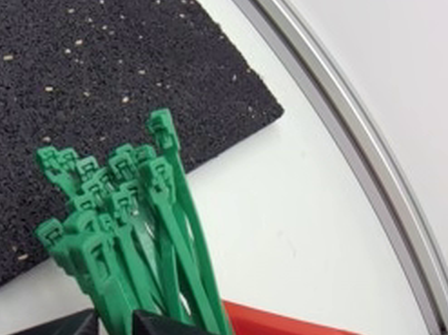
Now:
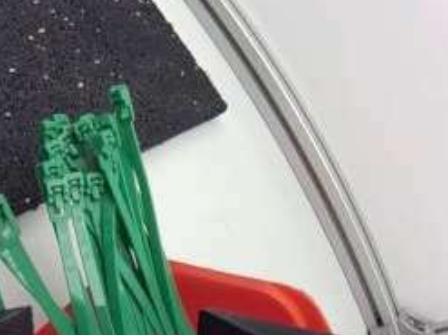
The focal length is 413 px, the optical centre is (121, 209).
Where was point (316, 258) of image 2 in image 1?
[381, 268]
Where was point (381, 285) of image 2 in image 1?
[445, 291]
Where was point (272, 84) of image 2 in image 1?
[329, 82]
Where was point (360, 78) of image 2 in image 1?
[418, 72]
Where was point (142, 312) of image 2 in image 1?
out of view
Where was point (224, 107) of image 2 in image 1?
[280, 112]
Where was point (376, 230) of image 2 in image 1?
[440, 233]
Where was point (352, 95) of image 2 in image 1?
[412, 90]
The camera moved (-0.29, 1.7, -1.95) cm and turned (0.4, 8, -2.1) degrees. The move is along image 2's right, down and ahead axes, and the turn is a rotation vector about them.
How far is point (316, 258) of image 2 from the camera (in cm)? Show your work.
Same point in image 1: (381, 268)
Lens distortion: too large to triangulate
Depth ≈ 40.2 cm
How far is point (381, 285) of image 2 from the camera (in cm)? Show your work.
Same point in image 1: (445, 291)
Lens distortion: too large to triangulate
Depth ≈ 41.2 cm
